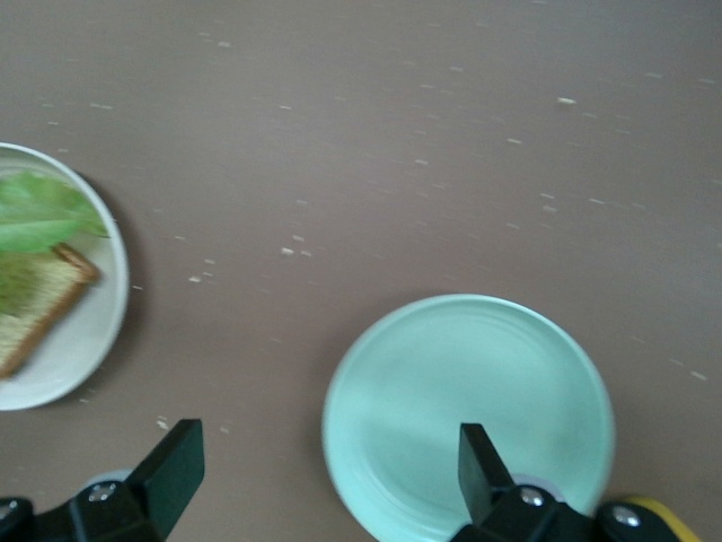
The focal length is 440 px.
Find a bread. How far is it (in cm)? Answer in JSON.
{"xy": [51, 281], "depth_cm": 32.1}
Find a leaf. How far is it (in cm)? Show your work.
Position in the image: (43, 209)
Opposite edges: (53, 178), (53, 244)
Apparent size = 244 - 178 = 66 px
Actual size ≈ 5.1 cm
Depth = focal length × actual size / apparent size = 440 × 5.1 / 66 = 34.0 cm
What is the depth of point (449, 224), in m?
0.323
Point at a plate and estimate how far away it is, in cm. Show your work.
Position in the image: (449, 360)
Opposite edges: (323, 442), (604, 386)
Apparent size = √((604 - 323)² + (442 - 386)²) = 287 px
Actual size ≈ 19.9 cm
Depth = focal length × actual size / apparent size = 440 × 19.9 / 287 = 30.5 cm
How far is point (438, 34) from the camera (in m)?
0.317
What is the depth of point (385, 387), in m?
0.323
